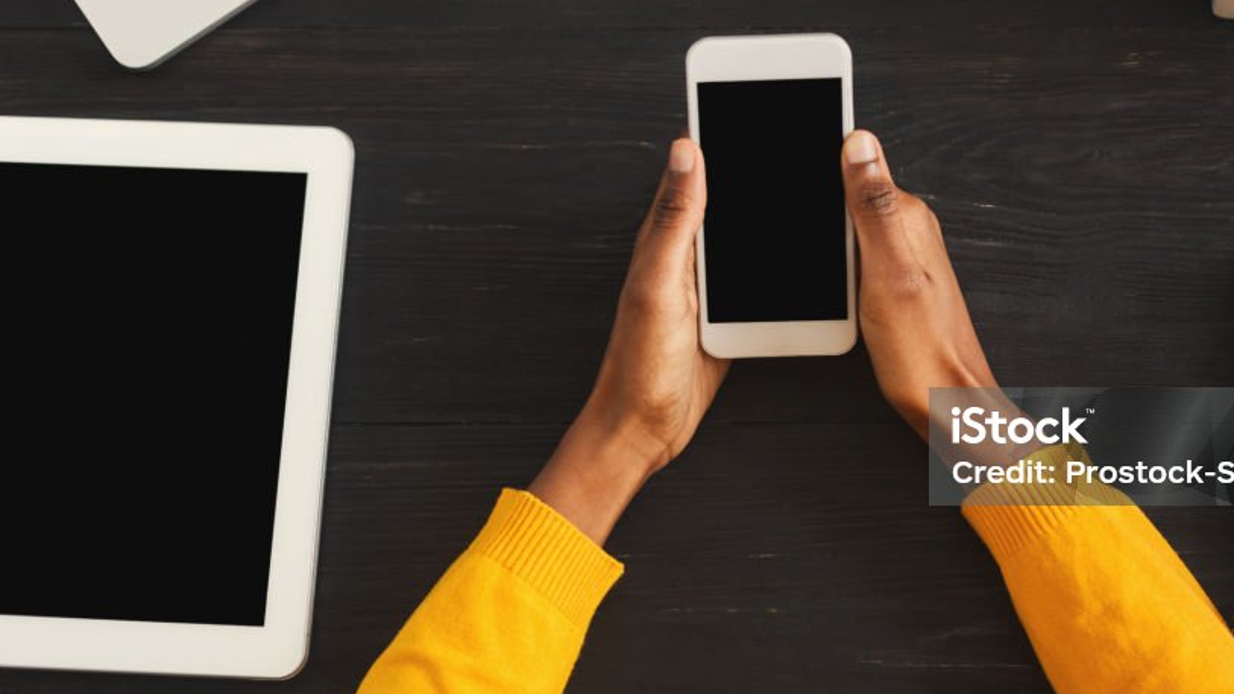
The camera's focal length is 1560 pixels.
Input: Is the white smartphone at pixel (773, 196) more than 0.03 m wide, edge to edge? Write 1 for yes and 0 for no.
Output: 1
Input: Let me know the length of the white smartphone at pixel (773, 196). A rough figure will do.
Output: I'd put the white smartphone at pixel (773, 196) at 0.14 m.
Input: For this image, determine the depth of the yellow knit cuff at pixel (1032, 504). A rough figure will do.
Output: Estimated at 0.66 m.
